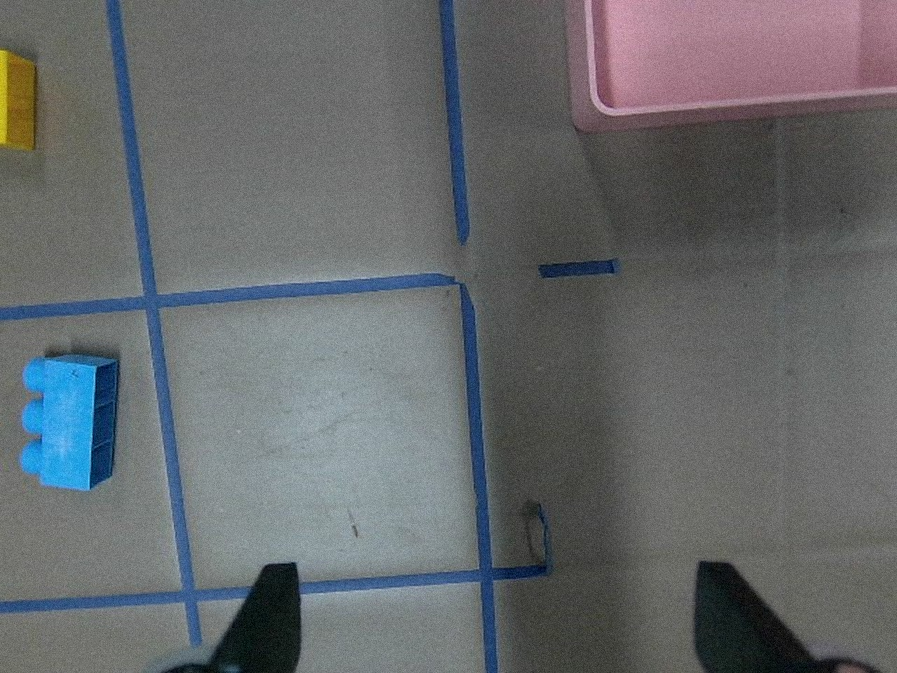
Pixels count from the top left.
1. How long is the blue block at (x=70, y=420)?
100 mm.
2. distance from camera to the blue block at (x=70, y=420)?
475 mm.
